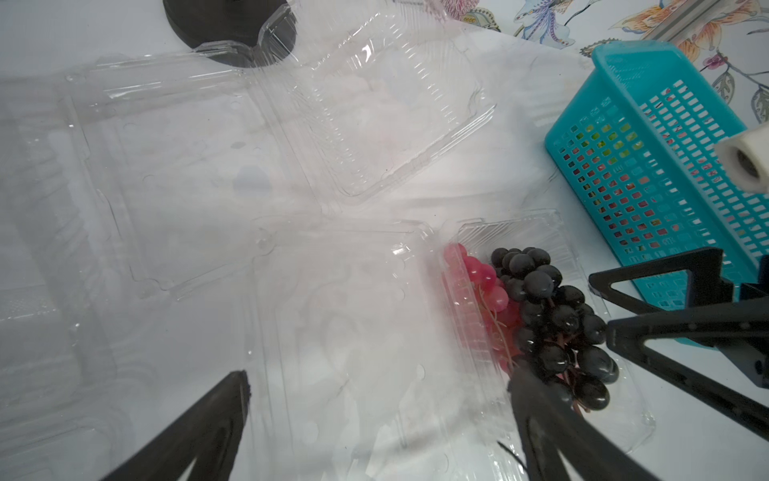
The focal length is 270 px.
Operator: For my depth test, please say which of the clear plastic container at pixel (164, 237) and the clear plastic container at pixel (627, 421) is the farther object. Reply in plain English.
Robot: the clear plastic container at pixel (627, 421)
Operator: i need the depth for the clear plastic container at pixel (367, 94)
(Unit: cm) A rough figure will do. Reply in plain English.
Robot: I'd say 29 cm.
